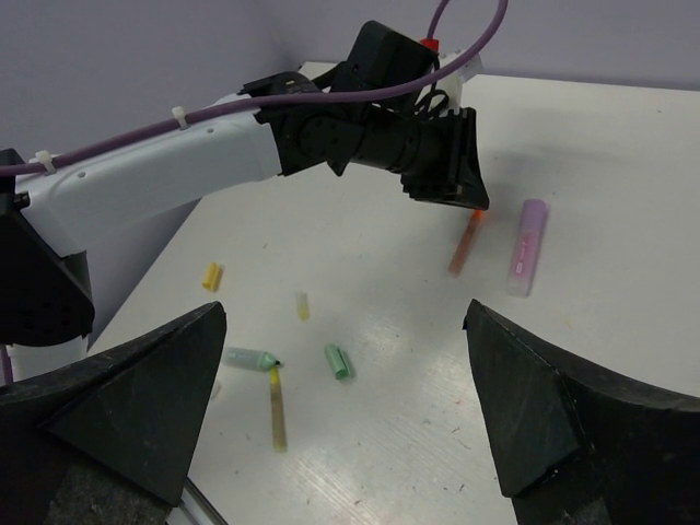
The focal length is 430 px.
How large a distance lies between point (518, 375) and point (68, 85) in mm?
774

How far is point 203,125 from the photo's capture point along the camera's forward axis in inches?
12.47

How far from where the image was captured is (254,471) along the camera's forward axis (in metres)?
0.503

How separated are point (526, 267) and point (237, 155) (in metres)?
0.324

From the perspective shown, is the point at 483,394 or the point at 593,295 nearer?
the point at 483,394

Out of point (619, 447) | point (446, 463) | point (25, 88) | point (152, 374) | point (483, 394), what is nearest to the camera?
point (619, 447)

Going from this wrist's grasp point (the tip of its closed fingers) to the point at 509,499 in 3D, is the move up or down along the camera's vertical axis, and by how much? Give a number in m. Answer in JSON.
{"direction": "down", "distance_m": 0.042}

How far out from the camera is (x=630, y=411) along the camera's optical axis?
0.060 meters

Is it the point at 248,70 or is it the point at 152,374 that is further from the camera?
the point at 248,70

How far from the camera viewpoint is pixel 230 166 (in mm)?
329

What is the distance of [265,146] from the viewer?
0.331 meters

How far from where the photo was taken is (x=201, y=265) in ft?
2.364

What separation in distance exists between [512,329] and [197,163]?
0.272 m

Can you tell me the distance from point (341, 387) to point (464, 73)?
0.372m

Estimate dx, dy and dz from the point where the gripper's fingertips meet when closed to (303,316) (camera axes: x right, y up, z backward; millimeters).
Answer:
(-68, -57, -429)

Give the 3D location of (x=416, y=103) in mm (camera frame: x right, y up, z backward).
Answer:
(55, 150, -409)

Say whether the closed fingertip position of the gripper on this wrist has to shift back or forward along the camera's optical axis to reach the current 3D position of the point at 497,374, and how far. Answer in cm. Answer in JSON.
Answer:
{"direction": "back", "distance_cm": 3.3}

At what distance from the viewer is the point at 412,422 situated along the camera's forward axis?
45.3cm

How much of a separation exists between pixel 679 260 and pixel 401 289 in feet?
0.950

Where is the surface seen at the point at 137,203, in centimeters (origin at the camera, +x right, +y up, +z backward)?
(-16.2, 4.1, -31.3)

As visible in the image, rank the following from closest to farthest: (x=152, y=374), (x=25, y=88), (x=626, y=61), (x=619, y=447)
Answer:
(x=619, y=447) → (x=152, y=374) → (x=626, y=61) → (x=25, y=88)

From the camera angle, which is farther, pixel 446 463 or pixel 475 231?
pixel 475 231

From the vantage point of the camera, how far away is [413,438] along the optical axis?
44.5cm

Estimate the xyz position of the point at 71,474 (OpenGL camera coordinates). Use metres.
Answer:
(-0.049, -0.036, -0.072)

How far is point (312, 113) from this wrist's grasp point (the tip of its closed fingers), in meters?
0.233

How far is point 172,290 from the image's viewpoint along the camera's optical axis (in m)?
0.721

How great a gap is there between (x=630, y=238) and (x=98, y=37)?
781mm
